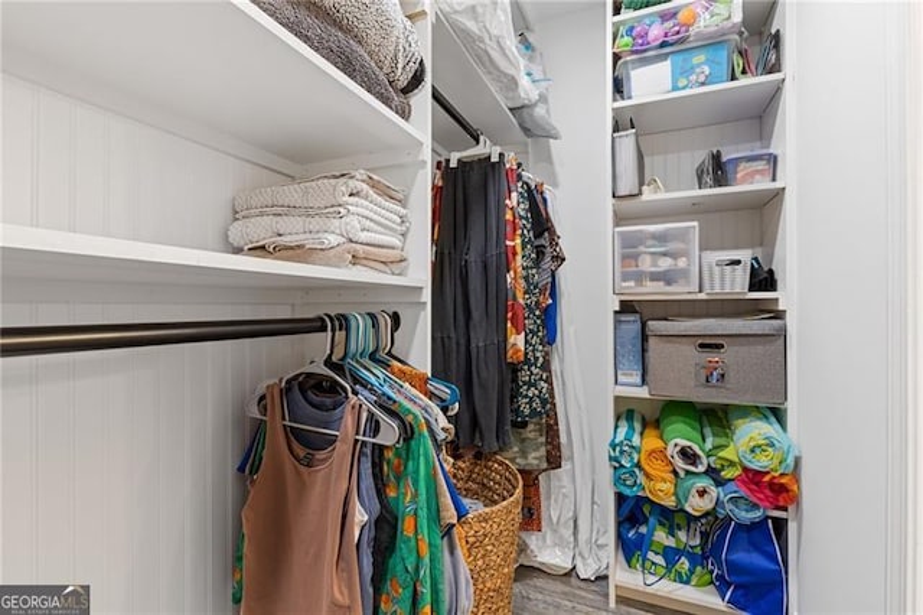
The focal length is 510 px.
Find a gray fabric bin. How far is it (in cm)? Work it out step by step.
Pixel: (717, 360)
Edges: (648, 357), (783, 364)
Size in the image = √((783 − 648)² + (364 − 357)²) = 135 px
Physical size ≈ 40.6 cm
Distance from the camera = focal length × physical size / size in the image = 510 × 40.6 / 135 = 153.4 cm
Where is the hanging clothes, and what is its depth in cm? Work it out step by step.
Pixel: (473, 301)
Edges: (467, 162), (476, 445)
Size in the image = √((476 − 467)² + (445 − 162)²) = 283 px
Physical size ≈ 88.2 cm
Distance from the camera = focal length × physical size / size in the image = 510 × 88.2 / 283 = 158.9 cm
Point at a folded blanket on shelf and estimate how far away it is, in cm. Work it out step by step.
Pixel: (312, 227)
Edges: (228, 228), (403, 236)
Size in the image = √((403 − 228)² + (236 − 228)²) = 175 px
Physical size ≈ 35.0 cm
Distance from the camera = focal length × physical size / size in the image = 510 × 35.0 / 175 = 102.0 cm
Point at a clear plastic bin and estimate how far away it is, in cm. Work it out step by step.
Pixel: (656, 259)
Edges: (615, 263), (697, 253)
Size in the image = √((697 − 615)² + (263 − 253)²) = 83 px
Physical size ≈ 26.7 cm
Distance from the camera = focal length × physical size / size in the image = 510 × 26.7 / 83 = 164.1 cm
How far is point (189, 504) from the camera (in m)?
0.997
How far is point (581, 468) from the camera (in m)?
1.890
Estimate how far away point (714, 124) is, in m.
1.813
